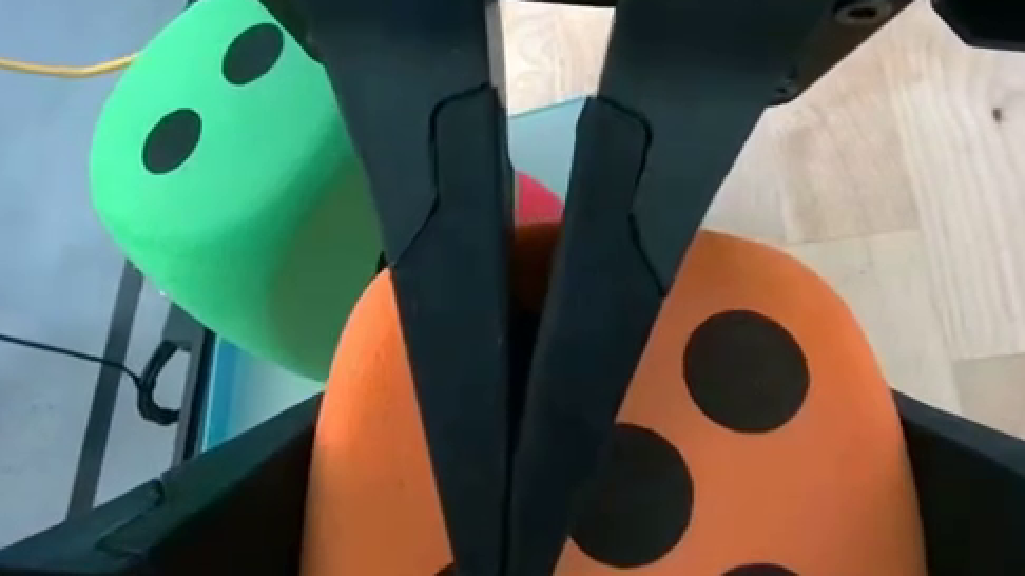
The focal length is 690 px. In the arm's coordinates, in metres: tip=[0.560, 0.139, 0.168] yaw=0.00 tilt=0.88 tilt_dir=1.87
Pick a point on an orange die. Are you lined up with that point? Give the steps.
Orange die: at (703, 456)
Spot straight below the gripper: (600, 410)
Gap right in the image ~ 0.017 m
Gap up in the image ~ -0.012 m
Image right, in the arm's axes = (cos(yaw), sin(yaw)) = (cos(0.00), sin(0.00)) = (1.000, 0.000)
Image up, in the arm's axes = (-sin(yaw), cos(yaw)) = (0.000, 1.000)
Move = gap right * image right + gap up * image up = 0.017 * (1.000, 0.000) + (-0.012) * (0.000, 1.000) = (0.017, -0.012) m
Goal = tip + move = (0.560, 0.139) + (0.017, -0.012) = (0.577, 0.127) m
Length of the move = sqrt(0.017**2 + (-0.012)**2) = 0.021 m
Lined up (within 0.02 m)? 0.021 >= 0.02, so no
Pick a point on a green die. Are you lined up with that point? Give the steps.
Green die: at (228, 171)
Spot straight below the gripper: (600, 410)
Gap right in the image ~ -0.073 m
Gap up in the image ~ 0.054 m
Image right, in the arm's axes = (cos(yaw), sin(yaw)) = (cos(0.00), sin(0.00)) = (1.000, 0.000)
Image up, in the arm's axes = (-sin(yaw), cos(yaw)) = (0.000, 1.000)
Move = gap right * image right + gap up * image up = -0.073 * (1.000, 0.000) + 0.054 * (0.000, 1.000) = (-0.073, 0.054) m
Goal = tip + move = (0.560, 0.139) + (-0.073, 0.054) = (0.487, 0.193) m
Length of the move = sqrt((-0.073)**2 + 0.054**2) = 0.091 m
Lined up (within 0.02 m)? 0.091 >= 0.02, so no
